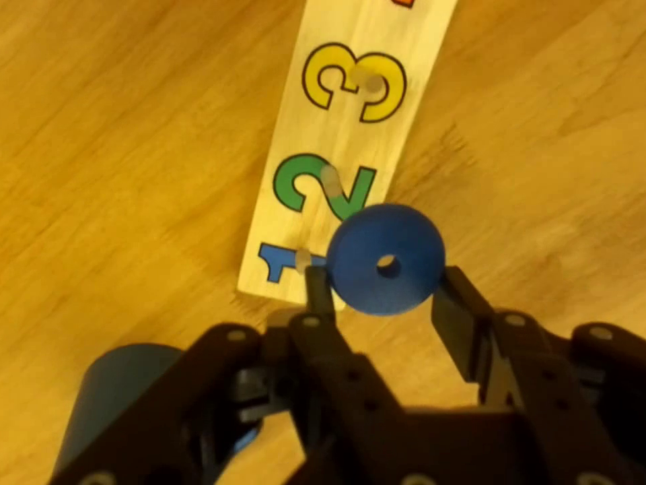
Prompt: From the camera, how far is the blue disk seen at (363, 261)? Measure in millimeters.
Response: 164mm.

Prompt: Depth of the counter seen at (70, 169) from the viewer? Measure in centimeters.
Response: 21.6cm.

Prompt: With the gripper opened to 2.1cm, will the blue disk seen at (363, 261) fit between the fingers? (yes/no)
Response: No.

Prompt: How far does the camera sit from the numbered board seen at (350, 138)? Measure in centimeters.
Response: 21.4cm.

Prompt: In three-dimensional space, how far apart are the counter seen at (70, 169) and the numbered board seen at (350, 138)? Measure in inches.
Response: 4.8in.

